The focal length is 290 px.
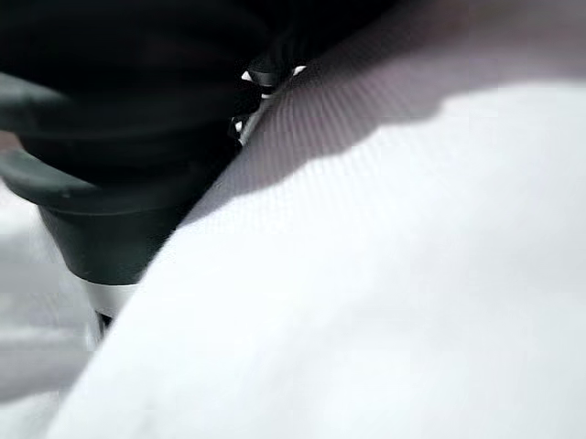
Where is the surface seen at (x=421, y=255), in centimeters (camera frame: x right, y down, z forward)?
(3.1, 0.5, 6.2)

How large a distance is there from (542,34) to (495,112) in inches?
1.46

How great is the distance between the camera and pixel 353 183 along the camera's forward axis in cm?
6.5

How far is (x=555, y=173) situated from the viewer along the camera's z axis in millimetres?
61

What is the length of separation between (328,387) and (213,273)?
0.036m

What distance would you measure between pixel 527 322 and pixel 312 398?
0.145ft

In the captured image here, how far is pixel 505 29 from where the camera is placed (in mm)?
61

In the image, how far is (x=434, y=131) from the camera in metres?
0.059

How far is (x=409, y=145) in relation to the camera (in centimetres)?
5.9

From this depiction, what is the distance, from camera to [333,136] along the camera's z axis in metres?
0.074

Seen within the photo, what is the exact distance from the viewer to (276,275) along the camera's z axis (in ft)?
0.222

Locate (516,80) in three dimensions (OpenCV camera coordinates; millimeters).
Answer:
(56, -36, 67)

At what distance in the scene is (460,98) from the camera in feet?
0.201

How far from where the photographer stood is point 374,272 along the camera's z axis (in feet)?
0.210

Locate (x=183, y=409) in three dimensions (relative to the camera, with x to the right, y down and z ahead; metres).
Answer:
(-0.020, 0.036, 0.060)

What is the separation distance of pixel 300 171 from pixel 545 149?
2.15 inches
